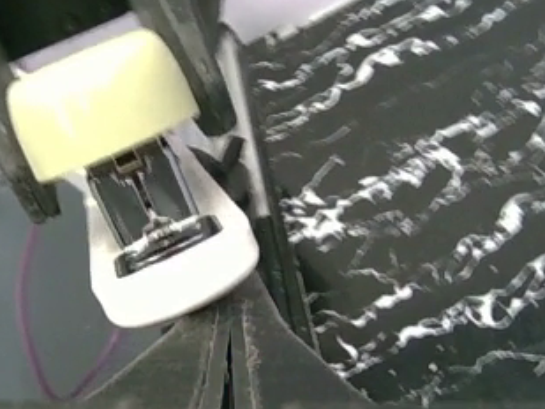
How far would I have to move to get from point (x=443, y=18) to point (x=438, y=136) in a straight line? Answer in centimeters. A rough figure will do.
Answer:
14cm
I wonder if point (x=235, y=156) is further away from the camera than point (x=210, y=120). (yes/no)
Answer:
Yes
Find the distance between point (x=438, y=136) and the camera. Answer in centimeters. A rough figure will do.
Answer:
60cm
whats closer to the camera point (x=443, y=18) or point (x=323, y=325)
Answer:
Point (x=323, y=325)
How far is point (x=120, y=43) from me, looking through this camera? Answer in centimeters. A rough figure will do.
Answer:
10cm
